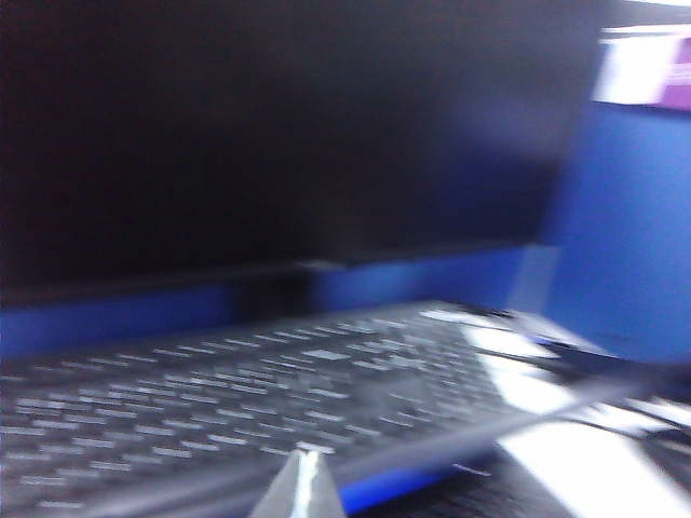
How far in the gripper's pointing direction does the desktop keyboard located at (125, 428) lie beyond the fingertips?
17.9 cm
What is the lateral distance, with direction, from the gripper tips to the desktop keyboard located at (125, 428)?
15.3 cm left
